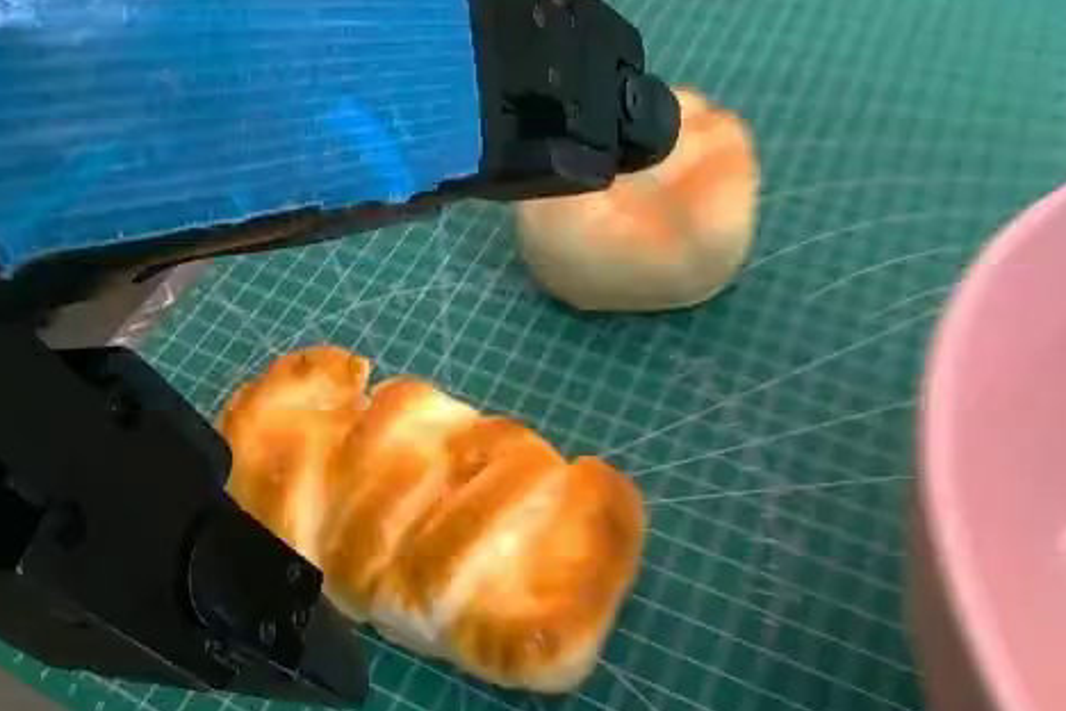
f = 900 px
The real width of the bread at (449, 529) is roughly 2.1 inches.
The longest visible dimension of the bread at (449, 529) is 4.1 inches.
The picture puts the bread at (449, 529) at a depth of 7.6 inches.
